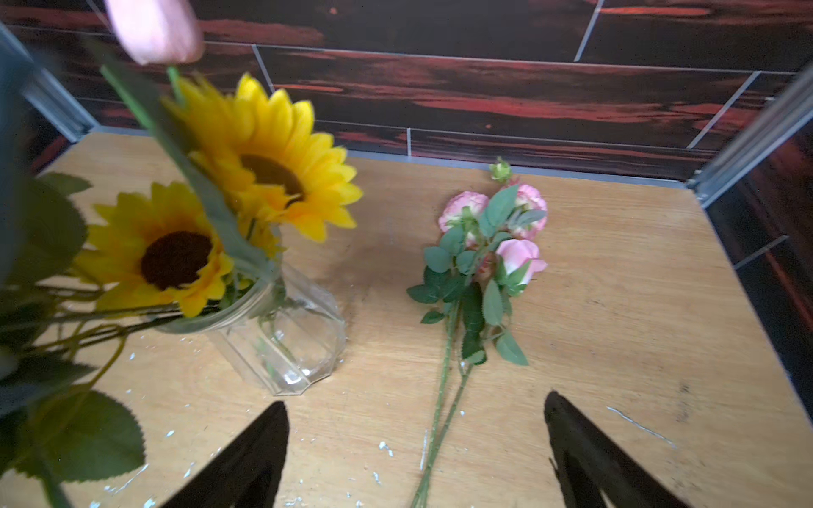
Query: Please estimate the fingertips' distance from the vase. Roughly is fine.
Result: 19 centimeters
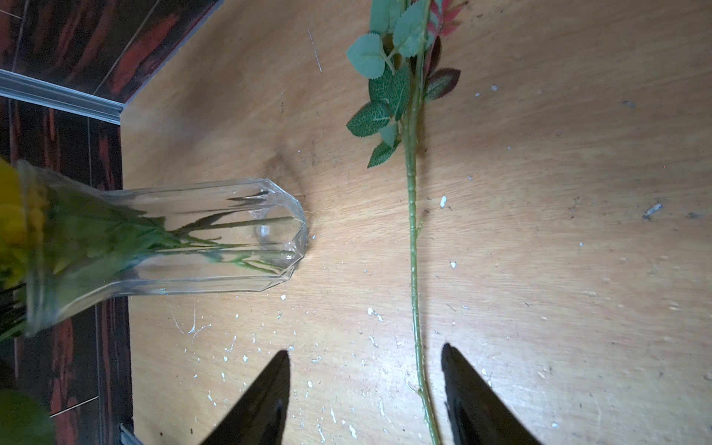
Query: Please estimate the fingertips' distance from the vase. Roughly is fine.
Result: 16 centimeters
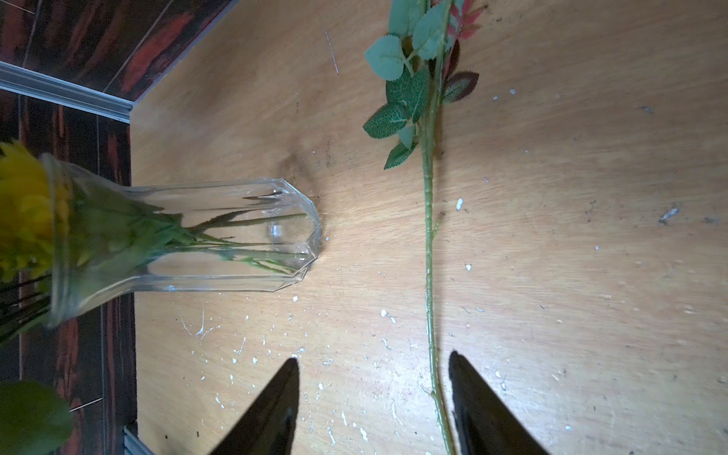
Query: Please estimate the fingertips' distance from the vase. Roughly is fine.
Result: 16 centimeters
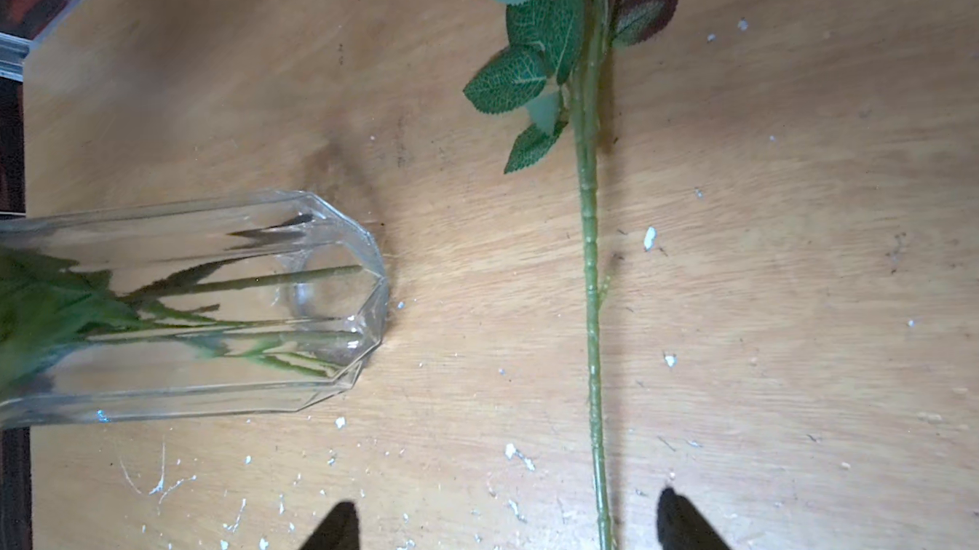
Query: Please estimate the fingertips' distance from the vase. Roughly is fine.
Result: 16 centimeters
